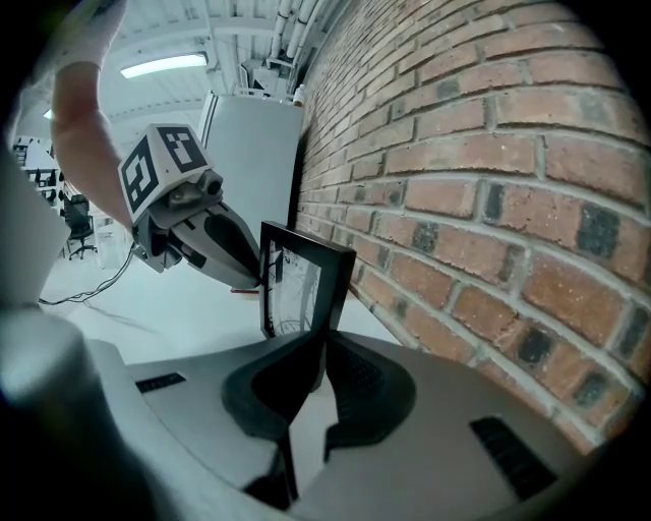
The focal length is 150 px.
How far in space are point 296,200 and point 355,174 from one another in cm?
70.1

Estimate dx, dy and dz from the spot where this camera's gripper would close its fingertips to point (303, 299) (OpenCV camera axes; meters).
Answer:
(-0.012, -0.018, 0.017)

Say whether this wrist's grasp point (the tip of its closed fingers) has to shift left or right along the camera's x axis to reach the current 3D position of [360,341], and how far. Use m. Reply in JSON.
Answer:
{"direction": "right", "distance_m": 0.029}

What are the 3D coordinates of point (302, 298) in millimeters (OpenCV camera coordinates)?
(-20, 34, 125)

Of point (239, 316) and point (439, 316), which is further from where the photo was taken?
point (239, 316)

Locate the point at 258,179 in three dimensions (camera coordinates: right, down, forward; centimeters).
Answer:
(-36.2, -41.7, 73.7)

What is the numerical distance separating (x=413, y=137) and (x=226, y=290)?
0.448m

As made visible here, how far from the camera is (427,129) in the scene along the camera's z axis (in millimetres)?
169

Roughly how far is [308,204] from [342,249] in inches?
27.23

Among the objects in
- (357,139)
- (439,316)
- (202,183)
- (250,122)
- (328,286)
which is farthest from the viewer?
(250,122)

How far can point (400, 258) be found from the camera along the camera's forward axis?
0.237 metres

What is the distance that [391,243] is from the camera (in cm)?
25.6

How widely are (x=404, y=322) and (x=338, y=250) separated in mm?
198

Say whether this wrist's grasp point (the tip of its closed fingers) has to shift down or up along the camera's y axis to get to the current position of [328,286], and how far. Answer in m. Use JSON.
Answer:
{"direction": "up", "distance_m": 0.033}

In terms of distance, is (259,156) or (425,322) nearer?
(425,322)

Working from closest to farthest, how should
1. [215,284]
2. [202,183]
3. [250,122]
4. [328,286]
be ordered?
[328,286] < [202,183] < [215,284] < [250,122]

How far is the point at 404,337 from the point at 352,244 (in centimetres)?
23.0

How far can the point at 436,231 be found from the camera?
178mm

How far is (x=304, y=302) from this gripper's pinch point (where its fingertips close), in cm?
2.6

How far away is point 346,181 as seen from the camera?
0.402 meters

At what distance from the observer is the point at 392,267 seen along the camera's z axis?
0.253 m

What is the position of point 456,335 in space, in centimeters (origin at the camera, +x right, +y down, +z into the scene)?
(15.8, 9.5, 14.3)

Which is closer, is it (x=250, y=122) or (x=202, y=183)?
(x=202, y=183)

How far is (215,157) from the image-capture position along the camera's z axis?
1.995 ft

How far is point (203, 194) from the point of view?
0.451 feet

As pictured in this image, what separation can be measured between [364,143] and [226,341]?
47.5cm

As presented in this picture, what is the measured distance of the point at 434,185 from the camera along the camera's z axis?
0.176 metres
